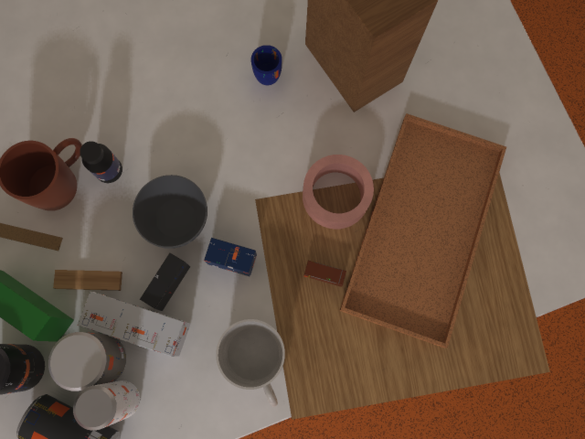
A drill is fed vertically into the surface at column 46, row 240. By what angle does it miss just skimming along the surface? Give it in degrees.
approximately 90 degrees
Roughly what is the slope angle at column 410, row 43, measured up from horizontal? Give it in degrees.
approximately 90 degrees
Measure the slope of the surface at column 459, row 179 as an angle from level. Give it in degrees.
approximately 0 degrees
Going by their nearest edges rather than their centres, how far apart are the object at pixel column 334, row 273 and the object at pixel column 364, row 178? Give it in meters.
approximately 0.059 m
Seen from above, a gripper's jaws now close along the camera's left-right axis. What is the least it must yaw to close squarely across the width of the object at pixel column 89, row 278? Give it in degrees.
approximately 89 degrees
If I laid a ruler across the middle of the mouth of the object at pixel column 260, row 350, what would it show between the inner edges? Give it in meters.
approximately 0.086 m
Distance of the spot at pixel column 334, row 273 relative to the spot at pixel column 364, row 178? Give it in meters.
approximately 0.146 m
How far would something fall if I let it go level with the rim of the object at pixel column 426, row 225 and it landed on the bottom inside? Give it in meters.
approximately 0.016 m
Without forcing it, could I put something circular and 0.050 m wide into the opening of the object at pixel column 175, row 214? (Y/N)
Y
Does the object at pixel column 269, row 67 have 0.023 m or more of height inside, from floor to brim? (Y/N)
Y
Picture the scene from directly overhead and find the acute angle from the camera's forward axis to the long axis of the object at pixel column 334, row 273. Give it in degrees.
approximately 77 degrees
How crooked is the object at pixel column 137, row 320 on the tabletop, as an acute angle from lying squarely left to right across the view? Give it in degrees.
approximately 18 degrees
